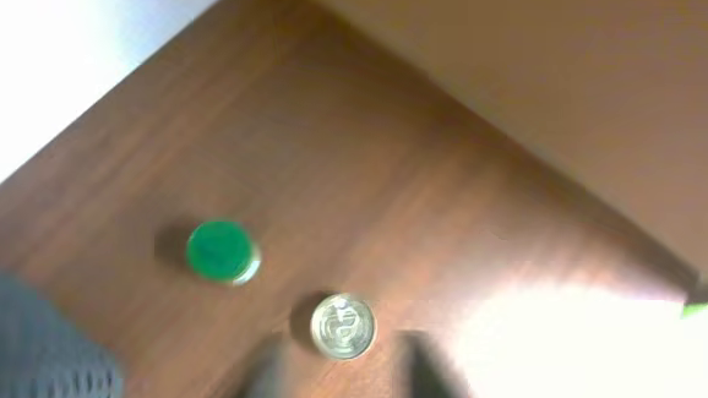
Which has the larger depth value, pixel 290,343 or pixel 141,55?
pixel 141,55
Note to self: check how much farther pixel 513,107 is from the camera than pixel 669,131.
approx. 12.5 centimetres
Find the distance between pixel 56,261 and the camera.
approx. 49.5 centimetres
